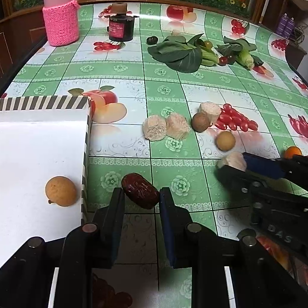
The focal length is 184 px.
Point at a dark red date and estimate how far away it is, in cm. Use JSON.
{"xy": [140, 190], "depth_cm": 11.5}
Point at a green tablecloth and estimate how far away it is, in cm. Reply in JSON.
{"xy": [120, 75], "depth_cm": 28.0}
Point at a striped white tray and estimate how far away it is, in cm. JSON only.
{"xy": [12, 105], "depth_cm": 18.0}
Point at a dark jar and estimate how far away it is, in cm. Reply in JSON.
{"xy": [121, 27], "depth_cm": 33.7}
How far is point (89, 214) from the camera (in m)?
0.151
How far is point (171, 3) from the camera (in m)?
0.907
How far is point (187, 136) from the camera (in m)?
0.212
